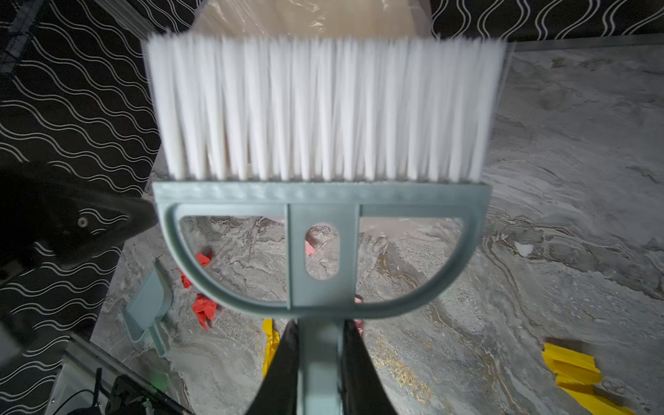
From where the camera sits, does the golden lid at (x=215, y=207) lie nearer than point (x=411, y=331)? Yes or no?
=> The camera can't see the golden lid from here.
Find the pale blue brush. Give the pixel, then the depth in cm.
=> (x=323, y=201), 7.5 centimetres
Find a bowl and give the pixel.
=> I can't answer that: there isn't a bowl in the photo.
